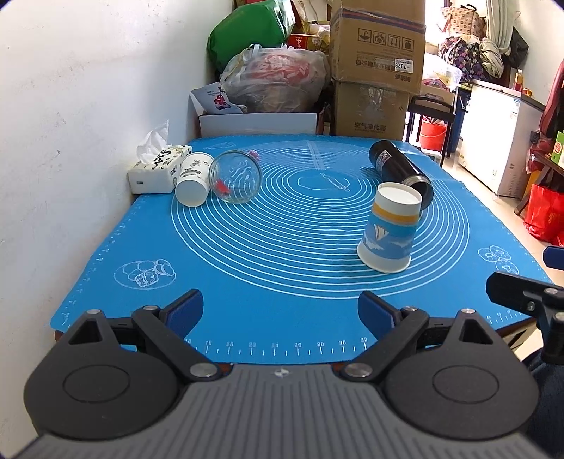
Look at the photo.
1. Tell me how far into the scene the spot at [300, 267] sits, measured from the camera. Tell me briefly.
The spot at [300, 267] sits 293 mm from the camera.
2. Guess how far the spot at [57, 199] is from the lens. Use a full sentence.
In this image, the depth of the spot at [57, 199] is roughly 244 mm.
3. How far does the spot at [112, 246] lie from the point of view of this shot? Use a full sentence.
The spot at [112, 246] lies at roughly 315 mm from the camera.
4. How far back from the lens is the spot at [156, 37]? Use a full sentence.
The spot at [156, 37] appears at a camera distance of 425 mm.
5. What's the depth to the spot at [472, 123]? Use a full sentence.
The spot at [472, 123] appears at a camera distance of 1752 mm.
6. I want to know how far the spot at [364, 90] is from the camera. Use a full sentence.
The camera's distance to the spot at [364, 90] comes out to 722 mm.
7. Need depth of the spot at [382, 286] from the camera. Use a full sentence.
Looking through the camera, the spot at [382, 286] is about 264 mm away.
